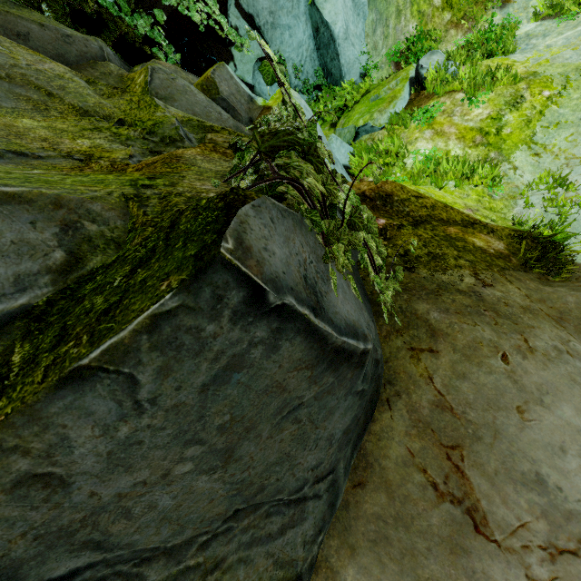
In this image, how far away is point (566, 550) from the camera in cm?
219

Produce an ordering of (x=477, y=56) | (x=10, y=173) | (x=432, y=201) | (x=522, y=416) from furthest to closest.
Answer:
1. (x=477, y=56)
2. (x=432, y=201)
3. (x=522, y=416)
4. (x=10, y=173)

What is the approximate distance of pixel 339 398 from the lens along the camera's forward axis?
154cm

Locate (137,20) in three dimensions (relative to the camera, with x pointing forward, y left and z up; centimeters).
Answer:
(605, 319, 563)

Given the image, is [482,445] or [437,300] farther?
[437,300]

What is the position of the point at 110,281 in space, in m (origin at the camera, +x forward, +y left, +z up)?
(1.00, 0.62, 0.03)

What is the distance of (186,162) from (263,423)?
1560mm

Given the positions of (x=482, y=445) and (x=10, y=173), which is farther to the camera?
(x=482, y=445)

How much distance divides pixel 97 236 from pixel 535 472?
3363mm

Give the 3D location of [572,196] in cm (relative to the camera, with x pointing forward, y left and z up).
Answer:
(456, -443, 148)

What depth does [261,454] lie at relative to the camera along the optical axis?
134 centimetres

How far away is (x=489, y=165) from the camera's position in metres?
5.33

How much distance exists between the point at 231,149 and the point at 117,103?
1.59 meters

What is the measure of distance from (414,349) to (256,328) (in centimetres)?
200

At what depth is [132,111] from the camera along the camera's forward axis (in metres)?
2.91

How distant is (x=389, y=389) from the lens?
2434 mm

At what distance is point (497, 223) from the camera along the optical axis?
179 inches

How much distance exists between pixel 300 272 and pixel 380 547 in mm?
2399

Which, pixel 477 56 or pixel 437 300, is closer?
pixel 437 300

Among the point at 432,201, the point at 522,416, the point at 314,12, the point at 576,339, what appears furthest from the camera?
the point at 314,12

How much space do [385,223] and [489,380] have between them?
204 cm

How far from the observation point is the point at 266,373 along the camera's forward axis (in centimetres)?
113

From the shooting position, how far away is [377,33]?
9.66 meters
